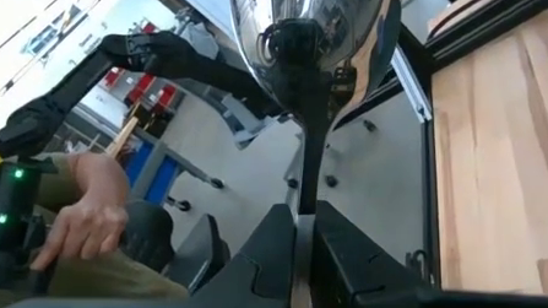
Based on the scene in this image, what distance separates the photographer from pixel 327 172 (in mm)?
2955

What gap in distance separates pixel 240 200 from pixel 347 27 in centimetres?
339.7

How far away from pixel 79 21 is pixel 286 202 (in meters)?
3.71

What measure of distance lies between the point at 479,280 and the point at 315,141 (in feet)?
1.45

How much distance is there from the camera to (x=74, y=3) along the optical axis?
4.71 metres

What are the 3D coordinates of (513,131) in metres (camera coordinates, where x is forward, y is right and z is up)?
(0.540, 0.316, 0.029)

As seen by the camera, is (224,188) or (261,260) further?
(224,188)

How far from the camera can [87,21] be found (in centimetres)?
482.5

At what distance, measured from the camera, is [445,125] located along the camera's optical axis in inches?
25.74

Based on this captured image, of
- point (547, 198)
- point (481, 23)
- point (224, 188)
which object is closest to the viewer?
point (547, 198)

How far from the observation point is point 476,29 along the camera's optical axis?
2.396 feet

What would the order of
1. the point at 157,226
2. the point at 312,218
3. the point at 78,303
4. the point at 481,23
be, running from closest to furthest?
the point at 78,303, the point at 312,218, the point at 481,23, the point at 157,226

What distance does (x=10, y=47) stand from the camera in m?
4.31

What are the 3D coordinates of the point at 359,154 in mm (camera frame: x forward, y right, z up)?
(2781, 580, -1)

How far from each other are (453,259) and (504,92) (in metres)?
0.27

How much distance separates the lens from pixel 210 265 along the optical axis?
152.1 centimetres

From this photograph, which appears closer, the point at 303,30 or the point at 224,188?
the point at 303,30

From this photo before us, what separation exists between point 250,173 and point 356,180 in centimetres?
128.6

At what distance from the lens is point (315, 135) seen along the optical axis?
3.73 inches

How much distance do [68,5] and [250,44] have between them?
5495 millimetres

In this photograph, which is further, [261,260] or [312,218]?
[312,218]

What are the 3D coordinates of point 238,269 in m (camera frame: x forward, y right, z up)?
(0.067, -0.006, -0.020)

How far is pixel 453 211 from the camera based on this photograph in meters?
0.54
